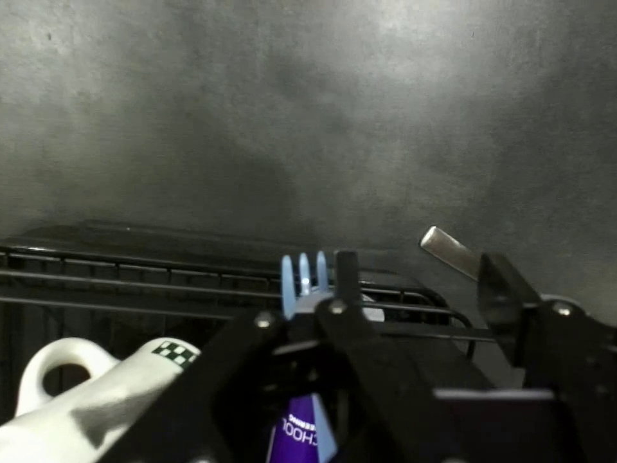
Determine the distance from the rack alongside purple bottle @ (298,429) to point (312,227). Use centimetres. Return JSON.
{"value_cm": 12.6}
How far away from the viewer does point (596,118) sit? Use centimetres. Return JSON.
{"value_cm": 30.7}
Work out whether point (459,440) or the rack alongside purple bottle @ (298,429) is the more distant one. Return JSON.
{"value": "rack alongside purple bottle @ (298,429)"}
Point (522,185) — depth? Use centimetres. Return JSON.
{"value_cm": 31.6}
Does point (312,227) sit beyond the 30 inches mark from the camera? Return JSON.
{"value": false}
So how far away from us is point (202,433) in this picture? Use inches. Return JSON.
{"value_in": 3.3}
